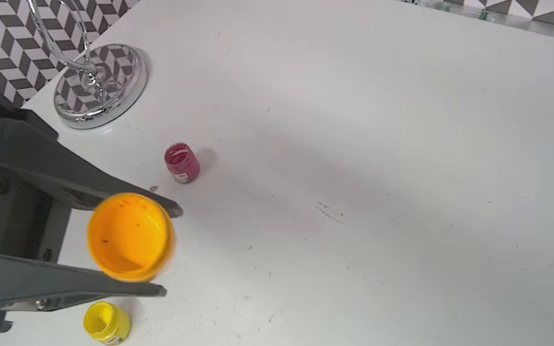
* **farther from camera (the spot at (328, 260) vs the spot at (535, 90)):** The spot at (535, 90).
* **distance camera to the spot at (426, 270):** 36.0 centimetres.
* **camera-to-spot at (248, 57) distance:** 56.0 centimetres.
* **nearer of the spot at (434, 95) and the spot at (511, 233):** The spot at (511, 233).
